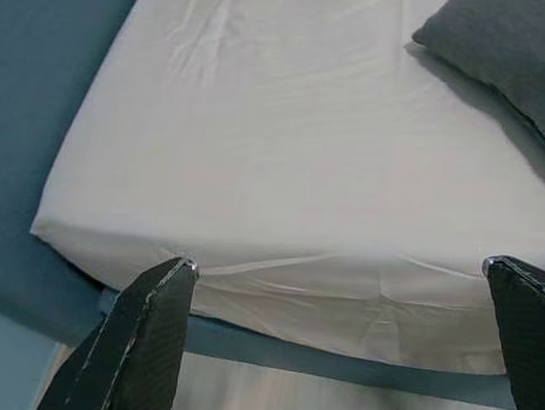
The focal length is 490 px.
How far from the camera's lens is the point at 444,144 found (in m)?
0.438

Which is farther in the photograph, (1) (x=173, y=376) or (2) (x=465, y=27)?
(2) (x=465, y=27)

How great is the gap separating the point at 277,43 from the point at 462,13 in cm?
23.2

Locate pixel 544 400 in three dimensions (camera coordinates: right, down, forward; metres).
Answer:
(0.047, 0.034, 0.080)

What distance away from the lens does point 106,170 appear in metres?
0.548

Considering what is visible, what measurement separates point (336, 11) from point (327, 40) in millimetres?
52

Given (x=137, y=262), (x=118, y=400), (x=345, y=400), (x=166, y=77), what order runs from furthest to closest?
(x=345, y=400), (x=166, y=77), (x=137, y=262), (x=118, y=400)

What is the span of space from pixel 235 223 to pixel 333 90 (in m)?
0.178

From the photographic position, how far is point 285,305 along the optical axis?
478 millimetres

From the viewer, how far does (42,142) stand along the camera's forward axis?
0.578 meters

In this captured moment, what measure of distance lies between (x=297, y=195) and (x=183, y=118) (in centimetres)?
18.3

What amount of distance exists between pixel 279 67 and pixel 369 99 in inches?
4.93

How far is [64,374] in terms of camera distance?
73 mm

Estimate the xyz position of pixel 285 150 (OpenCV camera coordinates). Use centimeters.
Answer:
(1.3, -5.5, 49.5)

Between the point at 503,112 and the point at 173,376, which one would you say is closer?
the point at 173,376

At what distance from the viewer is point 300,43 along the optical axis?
1.899 feet

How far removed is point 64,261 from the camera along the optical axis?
61.5cm

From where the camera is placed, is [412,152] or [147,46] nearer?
[412,152]

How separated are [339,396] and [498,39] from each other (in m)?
0.569

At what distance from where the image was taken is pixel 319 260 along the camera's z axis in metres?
0.425

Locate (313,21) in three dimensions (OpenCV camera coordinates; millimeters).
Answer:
(51, -224, 595)

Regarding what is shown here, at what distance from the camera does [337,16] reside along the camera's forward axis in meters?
0.587

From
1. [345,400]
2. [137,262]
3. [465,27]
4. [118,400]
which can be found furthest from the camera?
[345,400]
